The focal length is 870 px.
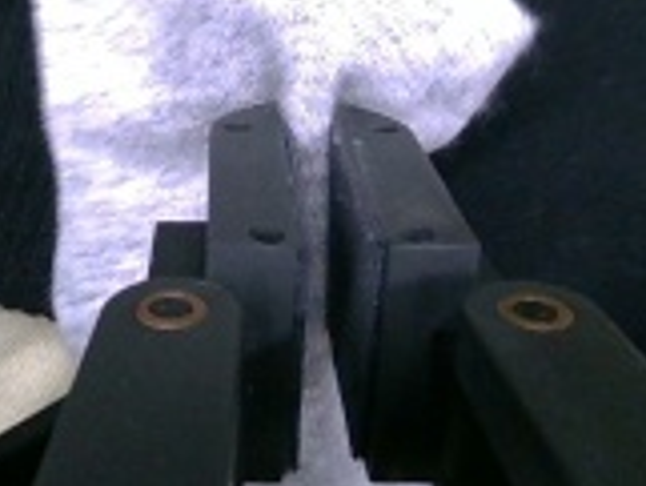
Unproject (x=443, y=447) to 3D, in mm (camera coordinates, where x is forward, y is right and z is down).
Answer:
(88, 11, 20)

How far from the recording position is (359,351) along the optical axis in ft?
0.29

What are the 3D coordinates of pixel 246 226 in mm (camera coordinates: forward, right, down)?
(87, -8, -2)

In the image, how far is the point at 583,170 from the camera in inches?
5.35

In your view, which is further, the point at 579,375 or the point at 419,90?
the point at 419,90

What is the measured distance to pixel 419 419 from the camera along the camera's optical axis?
8.9 cm

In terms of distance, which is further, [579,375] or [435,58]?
[435,58]

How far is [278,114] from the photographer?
0.11m

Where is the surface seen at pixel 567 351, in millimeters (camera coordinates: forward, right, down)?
(74, 20, 9)

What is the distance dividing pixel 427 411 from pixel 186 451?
34 millimetres

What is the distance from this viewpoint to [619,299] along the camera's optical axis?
0.443ft

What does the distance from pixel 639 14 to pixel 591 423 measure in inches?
3.68

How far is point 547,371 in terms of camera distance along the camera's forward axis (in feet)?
0.23

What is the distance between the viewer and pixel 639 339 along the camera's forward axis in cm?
13.5

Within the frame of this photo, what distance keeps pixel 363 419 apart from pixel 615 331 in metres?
0.03

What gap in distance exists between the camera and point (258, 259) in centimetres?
8.5

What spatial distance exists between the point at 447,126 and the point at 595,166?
26mm

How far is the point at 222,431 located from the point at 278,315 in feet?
0.08

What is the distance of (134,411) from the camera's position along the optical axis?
0.06 m
